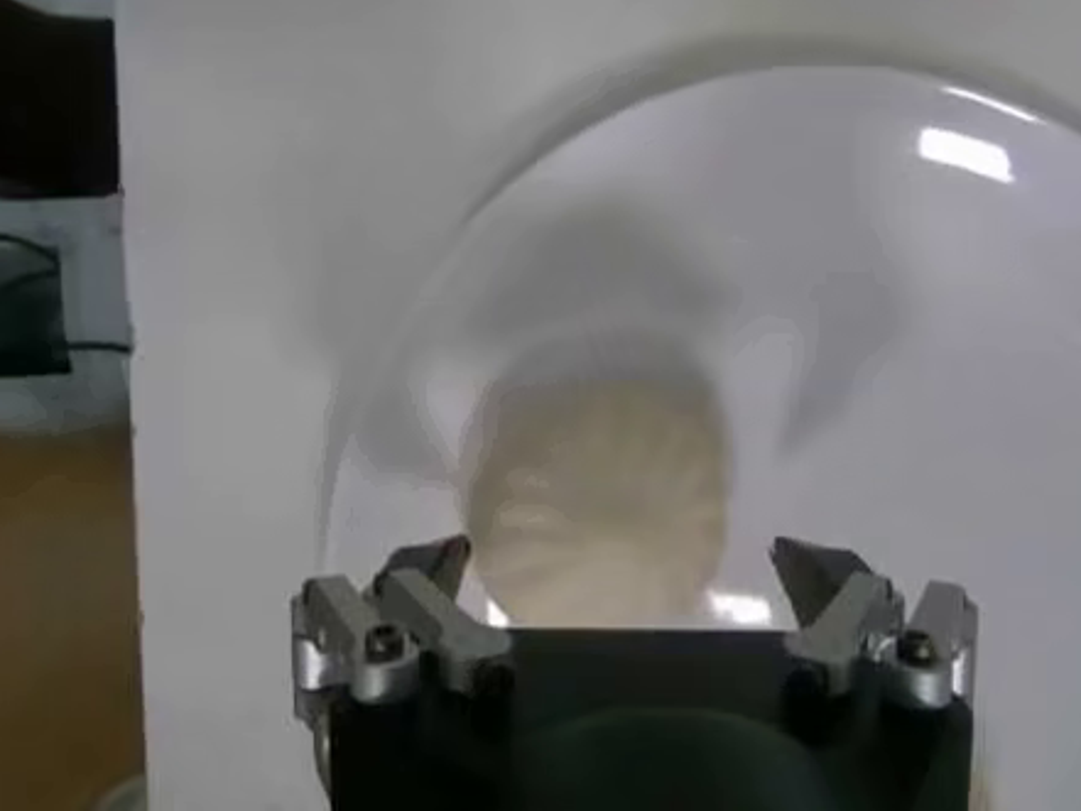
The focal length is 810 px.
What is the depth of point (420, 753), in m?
0.13
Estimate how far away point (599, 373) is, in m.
0.26
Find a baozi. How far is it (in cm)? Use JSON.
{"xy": [601, 496], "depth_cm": 26.4}
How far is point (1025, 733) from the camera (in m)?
0.26
